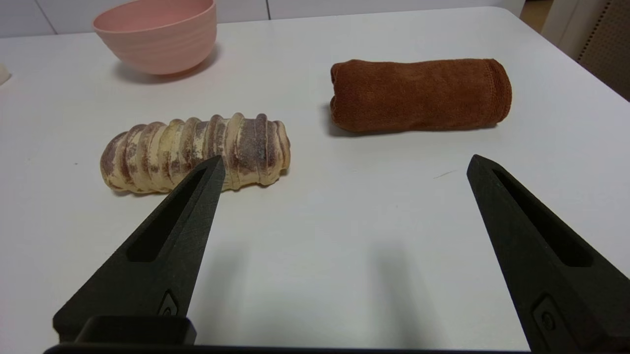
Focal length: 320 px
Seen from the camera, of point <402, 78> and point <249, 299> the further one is point <402, 78>.
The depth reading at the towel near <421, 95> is 27.0 centimetres.
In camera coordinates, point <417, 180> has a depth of 25.7 centimetres.
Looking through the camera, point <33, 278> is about 21.5 centimetres away.
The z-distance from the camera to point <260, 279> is 20.3 centimetres.
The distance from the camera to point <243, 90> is 38.6 centimetres.
